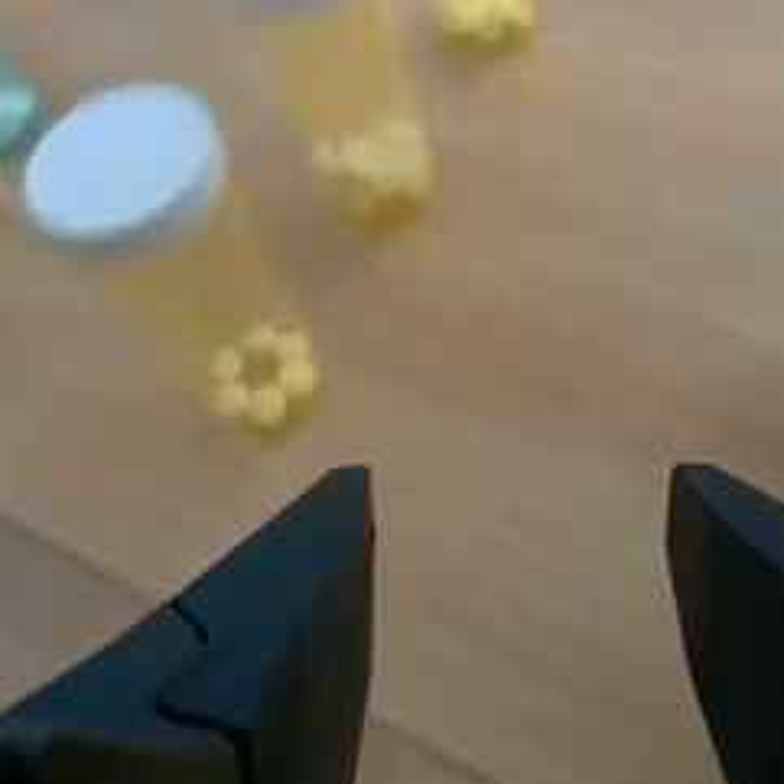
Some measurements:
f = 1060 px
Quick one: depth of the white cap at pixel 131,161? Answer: 0.139 m.
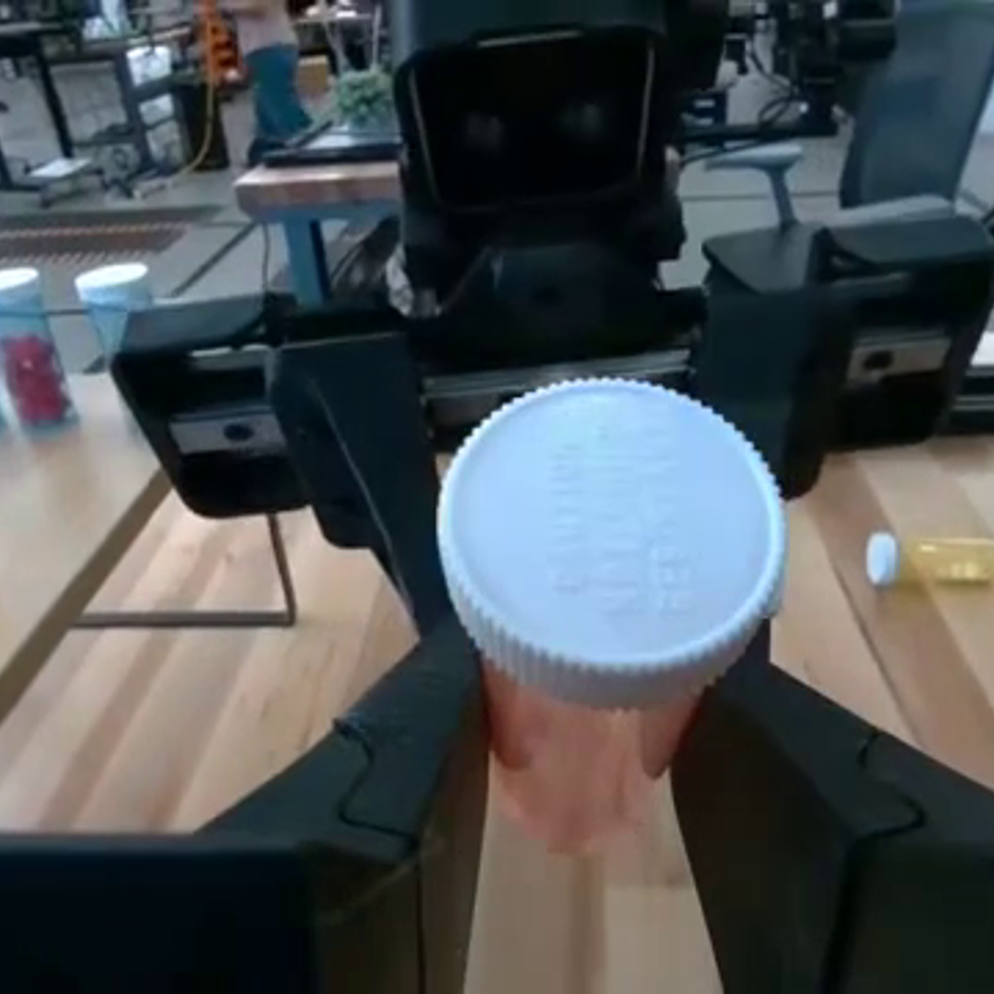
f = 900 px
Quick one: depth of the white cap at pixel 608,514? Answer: 0.068 m.
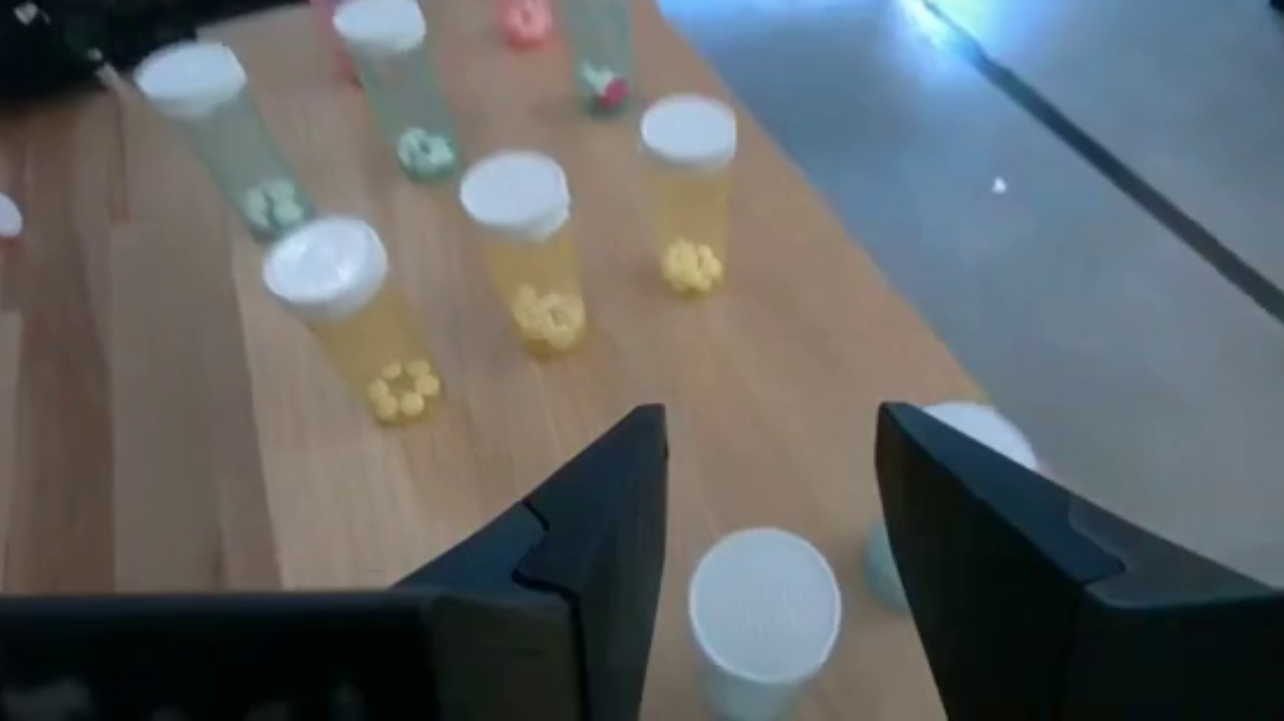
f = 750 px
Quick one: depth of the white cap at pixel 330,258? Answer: 0.175 m.
